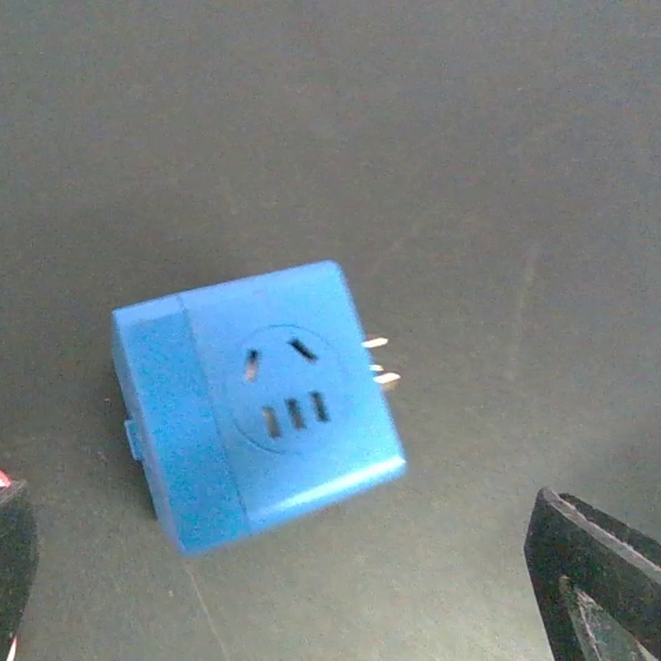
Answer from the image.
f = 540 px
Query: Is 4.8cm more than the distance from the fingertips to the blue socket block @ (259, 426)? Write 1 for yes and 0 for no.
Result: 1
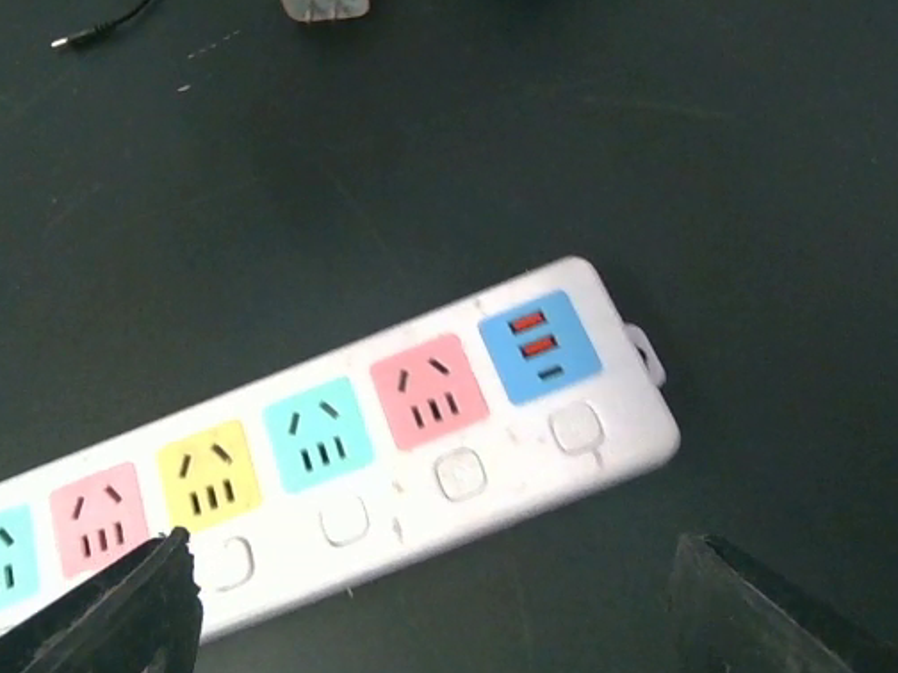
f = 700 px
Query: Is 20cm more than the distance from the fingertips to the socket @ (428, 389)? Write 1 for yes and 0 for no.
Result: 1
